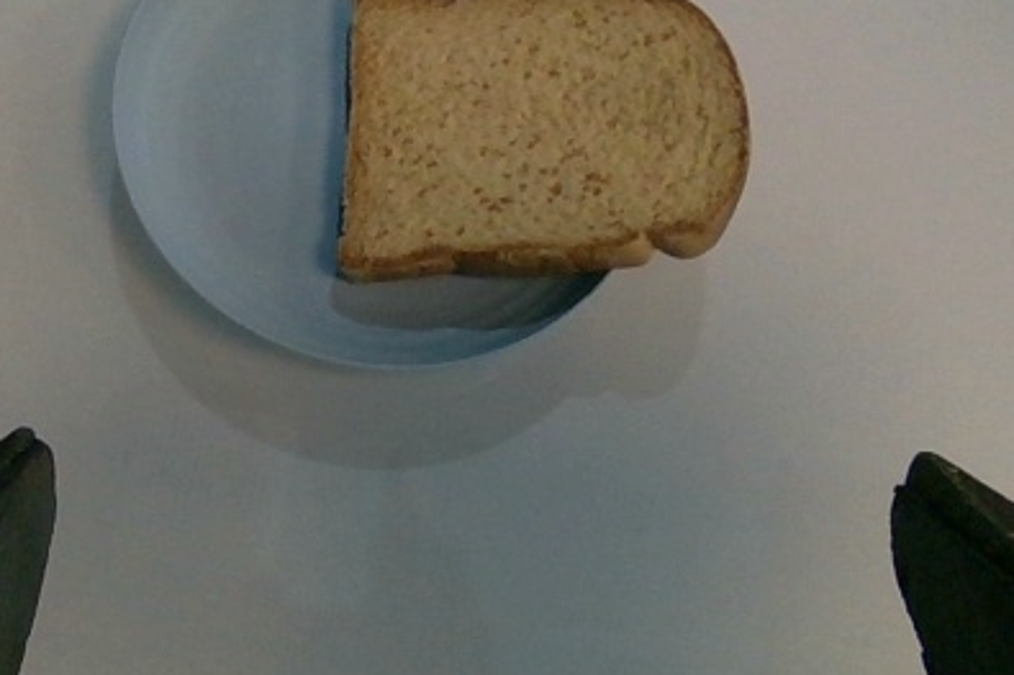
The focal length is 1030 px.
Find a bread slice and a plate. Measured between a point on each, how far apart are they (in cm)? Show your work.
Bread slice: pixel (545, 124), depth ~ 36.1 cm
Plate: pixel (232, 68), depth ~ 39.1 cm
Gap across the image ~ 11.7 cm
Depth gap = 39.1 - 36.1 = 3.0 cm
Straight-line distance = sqrt(gap across the image**2 + depth gap**2) = sqrt(11.7**2 + 3.0**2) = 12.1 cm
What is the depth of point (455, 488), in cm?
34.5
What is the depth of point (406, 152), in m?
0.36
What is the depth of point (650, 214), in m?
0.34
